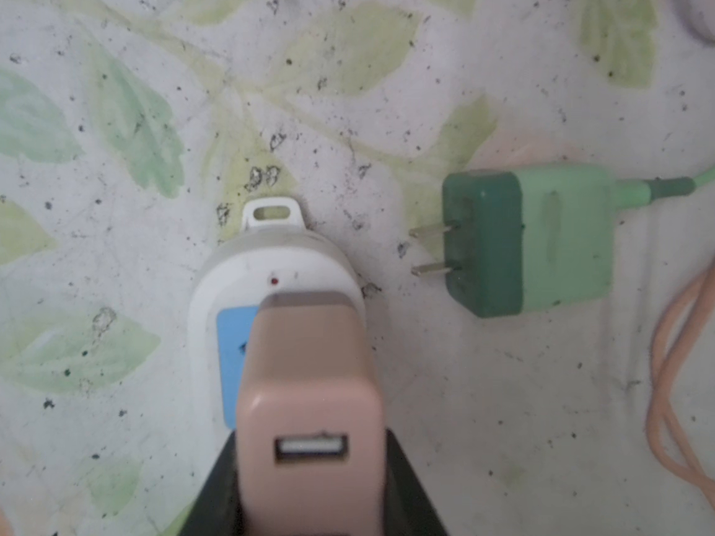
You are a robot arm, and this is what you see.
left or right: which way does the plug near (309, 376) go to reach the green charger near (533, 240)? Right
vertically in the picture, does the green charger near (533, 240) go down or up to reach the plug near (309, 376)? Down
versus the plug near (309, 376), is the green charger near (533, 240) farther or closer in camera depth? Farther
